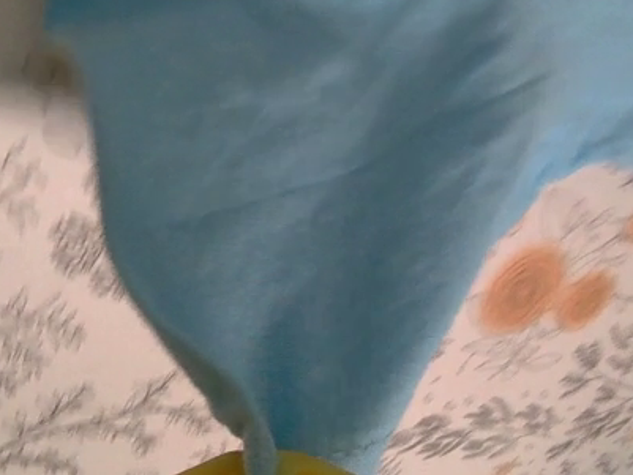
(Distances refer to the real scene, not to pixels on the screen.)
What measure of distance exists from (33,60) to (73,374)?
0.287ft

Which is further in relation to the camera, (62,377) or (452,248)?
(452,248)

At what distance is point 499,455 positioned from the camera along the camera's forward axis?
0.994 ft

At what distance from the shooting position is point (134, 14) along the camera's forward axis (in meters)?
0.125

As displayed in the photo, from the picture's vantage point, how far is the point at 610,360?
305 millimetres

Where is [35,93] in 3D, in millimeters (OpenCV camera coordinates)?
(-61, -31, 127)

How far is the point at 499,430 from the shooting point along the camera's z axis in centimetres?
29.0

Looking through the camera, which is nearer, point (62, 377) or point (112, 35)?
point (112, 35)

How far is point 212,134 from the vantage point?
0.464 ft

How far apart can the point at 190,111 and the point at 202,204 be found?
0.023 m

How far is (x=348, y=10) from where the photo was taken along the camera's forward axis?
0.475 feet

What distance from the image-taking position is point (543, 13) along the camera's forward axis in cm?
17.4

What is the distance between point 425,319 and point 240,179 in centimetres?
8.1

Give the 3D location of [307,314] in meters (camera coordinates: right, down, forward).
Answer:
(-0.003, 0.022, 0.175)

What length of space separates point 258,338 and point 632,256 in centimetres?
17.7

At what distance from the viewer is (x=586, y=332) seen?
282 millimetres

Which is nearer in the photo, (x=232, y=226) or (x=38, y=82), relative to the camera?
(x=38, y=82)

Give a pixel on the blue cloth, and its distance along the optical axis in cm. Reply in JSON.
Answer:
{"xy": [308, 191], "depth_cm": 16.0}
